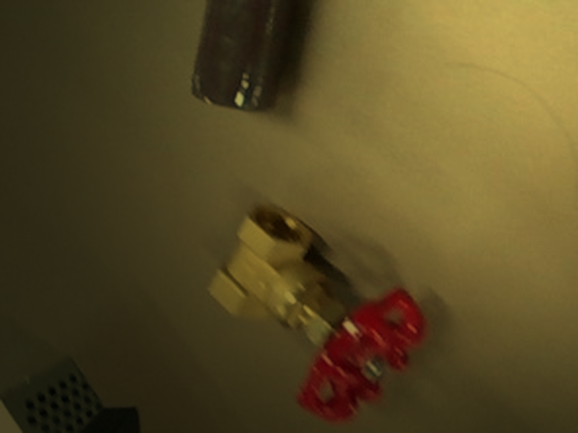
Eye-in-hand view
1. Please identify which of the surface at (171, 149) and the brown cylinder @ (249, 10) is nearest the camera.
The brown cylinder @ (249, 10).
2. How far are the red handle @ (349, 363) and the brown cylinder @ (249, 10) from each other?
~11.7 cm.
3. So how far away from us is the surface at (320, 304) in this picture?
~26.2 cm.
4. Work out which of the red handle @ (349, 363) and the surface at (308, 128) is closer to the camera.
The red handle @ (349, 363).
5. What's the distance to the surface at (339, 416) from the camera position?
~25.2 cm.
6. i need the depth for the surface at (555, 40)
~23.2 cm.
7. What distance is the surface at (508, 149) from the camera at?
~24.6 cm.
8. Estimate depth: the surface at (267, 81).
~26.1 cm.
